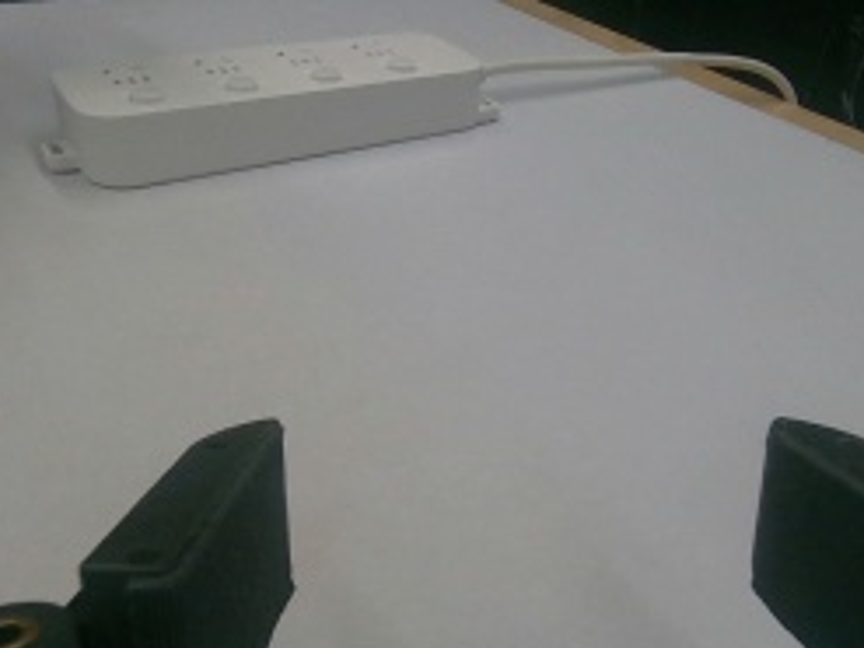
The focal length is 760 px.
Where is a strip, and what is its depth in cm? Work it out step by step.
Location: (264, 96)
Opposite edges: (61, 133), (485, 78)
Apparent size = sqrt((485 - 61)^2 + (133 - 78)^2) = 428 px
Real size ≈ 20.2 cm
Distance = focal length * real size / apparent size = 760 * 20.2 / 428 = 35.9 cm
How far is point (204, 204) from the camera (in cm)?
31.7
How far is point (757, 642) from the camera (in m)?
0.182
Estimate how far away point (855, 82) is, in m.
1.792
